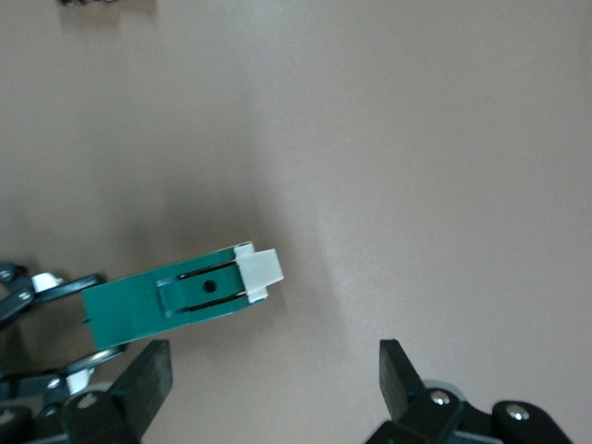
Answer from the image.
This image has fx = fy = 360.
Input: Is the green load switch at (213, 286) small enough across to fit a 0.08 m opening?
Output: Yep.
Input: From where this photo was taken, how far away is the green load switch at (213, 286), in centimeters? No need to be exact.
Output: 24 cm.
